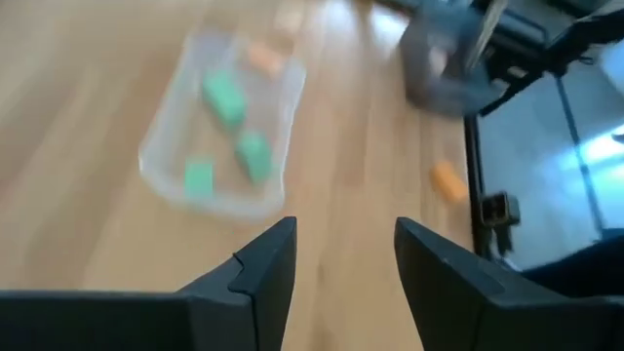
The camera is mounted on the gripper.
> Which is nearer the left edge of the frame, the teal block seen at <224, 96> or the orange block seen at <447, 180>?
The teal block.
> To reach the orange block seen at <447, 180> starting at the teal block seen at <224, 96>, which would be the wrong way to move in the image, right or left?
Left.
